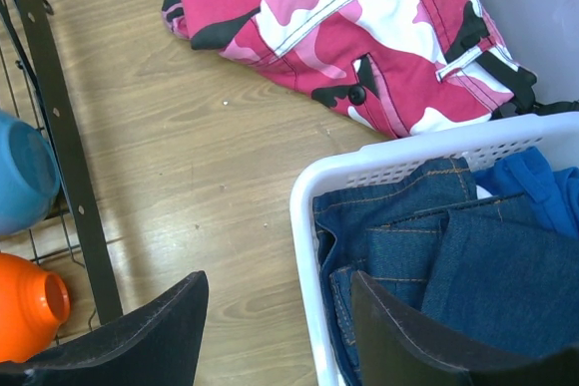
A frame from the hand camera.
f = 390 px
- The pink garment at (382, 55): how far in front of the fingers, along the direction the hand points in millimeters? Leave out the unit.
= 264
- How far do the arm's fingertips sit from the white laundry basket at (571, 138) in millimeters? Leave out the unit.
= 294
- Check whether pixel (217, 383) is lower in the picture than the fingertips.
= Yep
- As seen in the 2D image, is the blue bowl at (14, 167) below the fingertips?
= Nope
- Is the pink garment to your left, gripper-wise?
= Nope
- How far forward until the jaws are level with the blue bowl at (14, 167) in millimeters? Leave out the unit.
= 168
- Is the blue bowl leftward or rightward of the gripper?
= left
